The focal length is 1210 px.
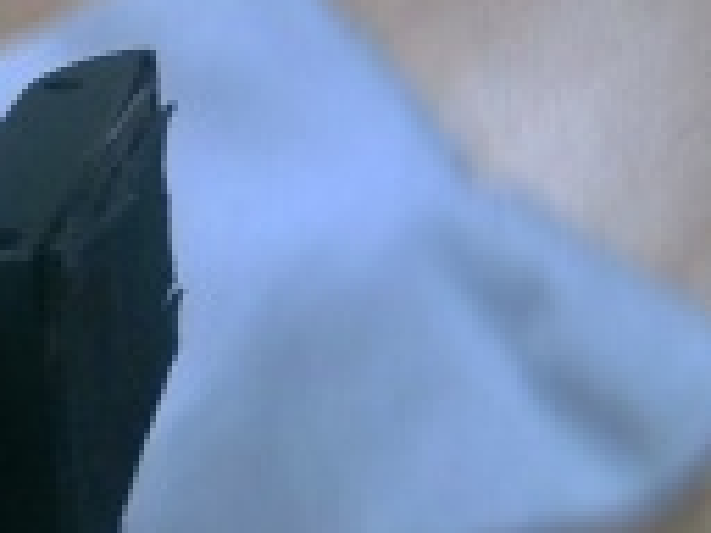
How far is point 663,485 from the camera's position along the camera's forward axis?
142 mm

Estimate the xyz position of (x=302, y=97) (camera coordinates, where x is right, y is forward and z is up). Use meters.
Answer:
(-0.007, 0.154, 0.022)

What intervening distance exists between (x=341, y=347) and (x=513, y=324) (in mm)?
21

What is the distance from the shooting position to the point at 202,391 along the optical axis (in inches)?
5.53

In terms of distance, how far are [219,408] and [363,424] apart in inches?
0.65

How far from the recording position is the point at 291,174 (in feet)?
0.493

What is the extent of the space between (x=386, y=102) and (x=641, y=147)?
0.040m

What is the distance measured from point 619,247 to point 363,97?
41 mm

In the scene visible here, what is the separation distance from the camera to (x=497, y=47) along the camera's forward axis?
0.179m

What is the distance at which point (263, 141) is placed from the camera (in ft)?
0.497

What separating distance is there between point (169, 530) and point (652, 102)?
9.1 centimetres

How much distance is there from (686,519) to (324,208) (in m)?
0.059

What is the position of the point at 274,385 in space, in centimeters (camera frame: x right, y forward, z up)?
(-0.9, 14.1, -1.4)

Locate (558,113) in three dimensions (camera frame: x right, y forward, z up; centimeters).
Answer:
(3.0, 17.4, 2.2)

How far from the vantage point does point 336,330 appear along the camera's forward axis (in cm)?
14.4

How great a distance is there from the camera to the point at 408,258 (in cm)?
14.8

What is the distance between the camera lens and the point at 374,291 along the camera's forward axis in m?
0.146

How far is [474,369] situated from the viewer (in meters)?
0.144
